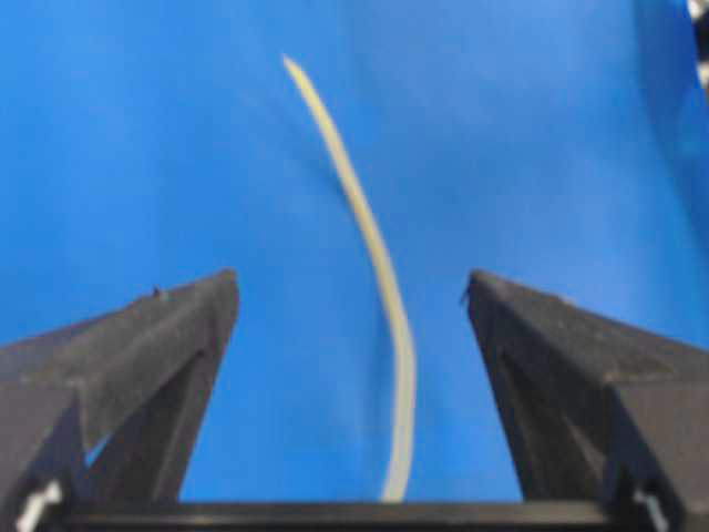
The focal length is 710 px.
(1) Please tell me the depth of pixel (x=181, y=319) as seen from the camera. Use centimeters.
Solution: 11.4
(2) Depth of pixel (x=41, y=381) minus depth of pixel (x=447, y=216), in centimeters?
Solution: -17.6
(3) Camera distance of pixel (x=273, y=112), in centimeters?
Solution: 24.4
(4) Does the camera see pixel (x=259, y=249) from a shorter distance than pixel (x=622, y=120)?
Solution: Yes.
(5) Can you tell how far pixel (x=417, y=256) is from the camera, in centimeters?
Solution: 25.2
